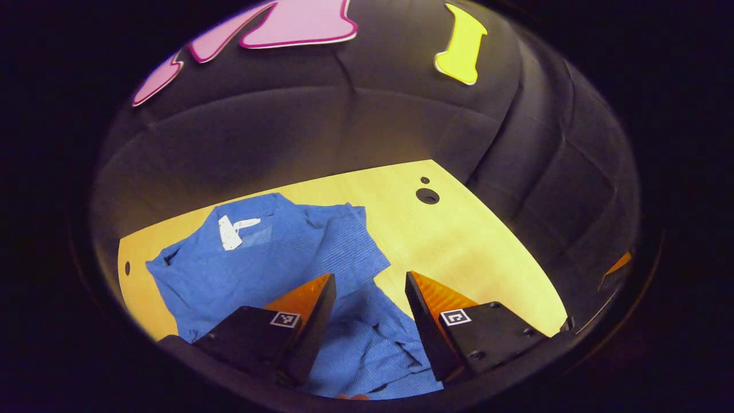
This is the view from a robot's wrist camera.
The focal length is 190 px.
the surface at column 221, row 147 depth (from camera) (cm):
20.1
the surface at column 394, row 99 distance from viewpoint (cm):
26.9
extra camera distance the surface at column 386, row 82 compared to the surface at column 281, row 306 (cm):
14.7
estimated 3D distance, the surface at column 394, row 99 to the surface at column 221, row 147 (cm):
30.6
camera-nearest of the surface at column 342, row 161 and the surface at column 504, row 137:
surface at column 342, row 161
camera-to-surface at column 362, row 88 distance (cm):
24.1
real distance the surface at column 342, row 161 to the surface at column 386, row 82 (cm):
20.4
